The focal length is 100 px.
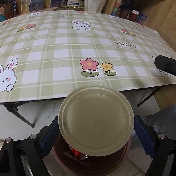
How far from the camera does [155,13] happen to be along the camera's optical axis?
516mm

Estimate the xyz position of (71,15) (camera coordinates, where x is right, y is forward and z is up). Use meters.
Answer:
(-0.091, 0.388, 0.359)

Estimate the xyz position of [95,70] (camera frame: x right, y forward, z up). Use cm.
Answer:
(1.5, 20.4, 3.6)

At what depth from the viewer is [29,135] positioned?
50.4 cm

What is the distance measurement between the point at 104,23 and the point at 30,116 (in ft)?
2.282

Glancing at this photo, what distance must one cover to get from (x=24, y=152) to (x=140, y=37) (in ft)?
1.788

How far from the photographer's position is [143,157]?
505 millimetres

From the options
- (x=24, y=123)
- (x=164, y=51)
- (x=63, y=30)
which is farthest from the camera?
(x=24, y=123)

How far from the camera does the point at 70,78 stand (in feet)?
0.601

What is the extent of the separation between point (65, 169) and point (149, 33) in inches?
32.88

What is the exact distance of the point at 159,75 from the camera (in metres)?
0.247

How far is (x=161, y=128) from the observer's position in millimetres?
246

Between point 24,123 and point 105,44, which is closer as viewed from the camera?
point 105,44

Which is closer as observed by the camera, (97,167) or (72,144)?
(72,144)

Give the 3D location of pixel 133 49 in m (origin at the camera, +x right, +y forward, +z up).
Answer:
(0.153, 0.292, 0.131)

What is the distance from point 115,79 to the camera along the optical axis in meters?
0.200

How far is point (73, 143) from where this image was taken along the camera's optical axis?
9.4cm

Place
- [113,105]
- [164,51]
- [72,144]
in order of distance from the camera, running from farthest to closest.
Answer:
[164,51] > [113,105] > [72,144]

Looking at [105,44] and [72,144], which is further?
[105,44]

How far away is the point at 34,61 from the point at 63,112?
0.497ft

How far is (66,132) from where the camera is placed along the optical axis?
100 mm

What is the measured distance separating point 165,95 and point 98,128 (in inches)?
36.18

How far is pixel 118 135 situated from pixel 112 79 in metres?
0.125
